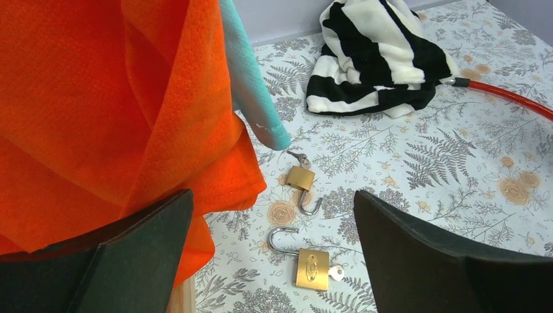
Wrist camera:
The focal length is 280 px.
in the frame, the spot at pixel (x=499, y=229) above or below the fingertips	below
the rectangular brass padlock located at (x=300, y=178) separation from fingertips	27.4 cm
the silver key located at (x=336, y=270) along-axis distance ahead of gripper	4.1 cm
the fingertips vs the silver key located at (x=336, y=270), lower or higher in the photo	higher
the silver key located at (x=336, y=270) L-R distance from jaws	7.9 cm to the right
